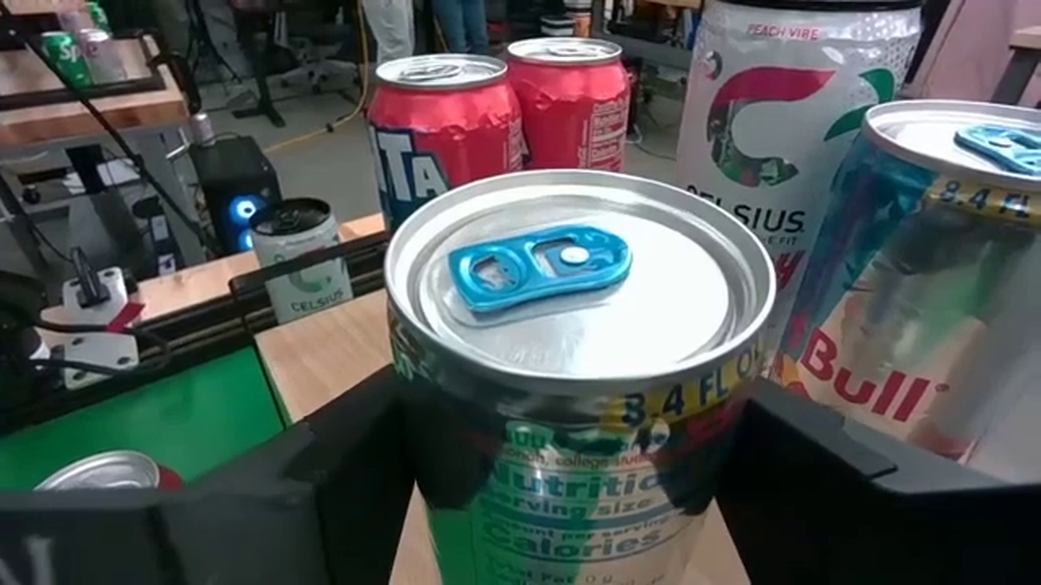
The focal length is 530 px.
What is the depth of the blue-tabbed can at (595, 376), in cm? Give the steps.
Real span ≈ 4.9 cm
Opposite edges: (399, 376), (755, 376)
Apparent span = 755 - 399 = 356 px
Depth = focal length · real span / apparent span = 530 · 4.9 / 356 = 7.3 cm
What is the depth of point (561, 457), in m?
0.064
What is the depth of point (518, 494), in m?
0.069
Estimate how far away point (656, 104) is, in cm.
361.7
